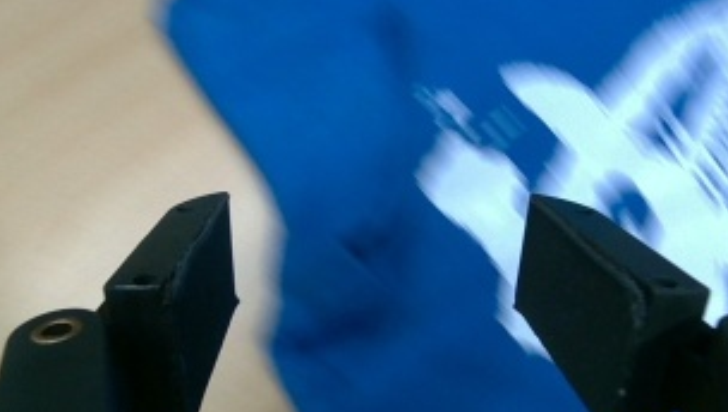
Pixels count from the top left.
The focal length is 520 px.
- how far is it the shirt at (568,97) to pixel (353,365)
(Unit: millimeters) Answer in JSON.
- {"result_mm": 121}
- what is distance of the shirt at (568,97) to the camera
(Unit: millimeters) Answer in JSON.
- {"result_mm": 191}
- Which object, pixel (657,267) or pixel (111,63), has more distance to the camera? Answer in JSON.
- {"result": "pixel (111,63)"}
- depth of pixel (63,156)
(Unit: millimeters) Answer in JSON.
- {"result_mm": 198}
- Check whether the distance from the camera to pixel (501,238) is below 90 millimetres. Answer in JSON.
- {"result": false}
